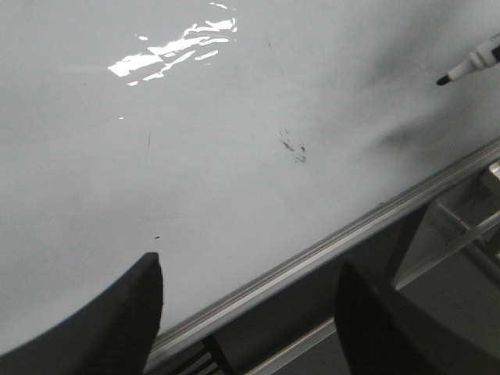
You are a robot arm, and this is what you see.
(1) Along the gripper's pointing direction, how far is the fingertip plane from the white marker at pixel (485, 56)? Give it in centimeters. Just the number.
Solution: 12.5
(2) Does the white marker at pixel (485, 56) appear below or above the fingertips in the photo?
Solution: above
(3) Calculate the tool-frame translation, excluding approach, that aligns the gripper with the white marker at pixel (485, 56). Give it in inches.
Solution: right by 5.2; up by 2.2
